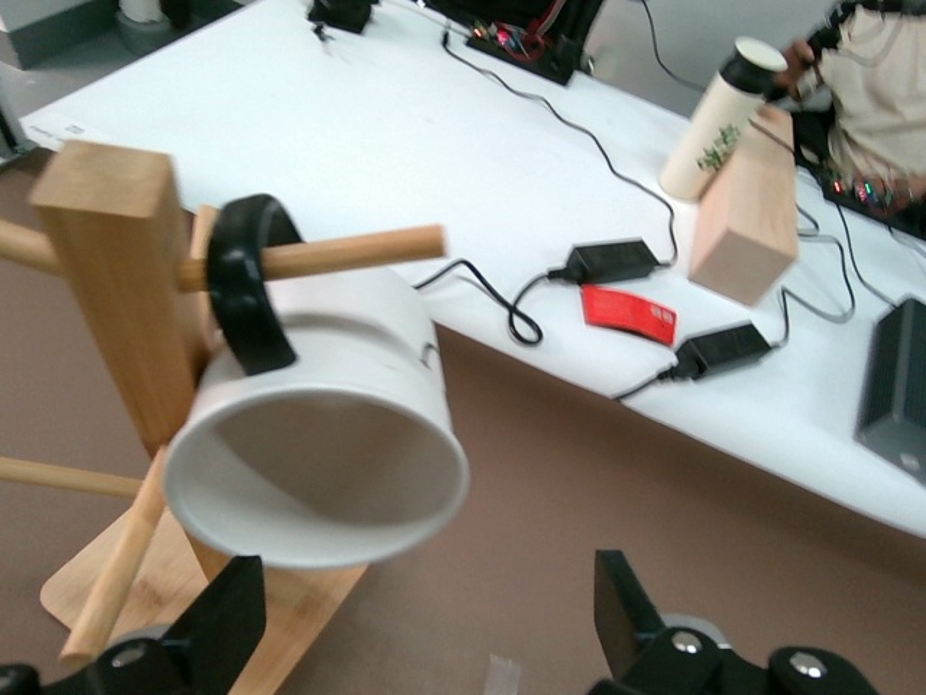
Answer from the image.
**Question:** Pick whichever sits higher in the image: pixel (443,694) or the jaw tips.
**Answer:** the jaw tips

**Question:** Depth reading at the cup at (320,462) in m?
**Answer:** 0.219

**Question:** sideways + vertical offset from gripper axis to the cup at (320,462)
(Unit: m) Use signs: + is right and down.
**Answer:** (-0.047, -0.015)

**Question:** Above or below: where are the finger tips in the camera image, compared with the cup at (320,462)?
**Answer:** below

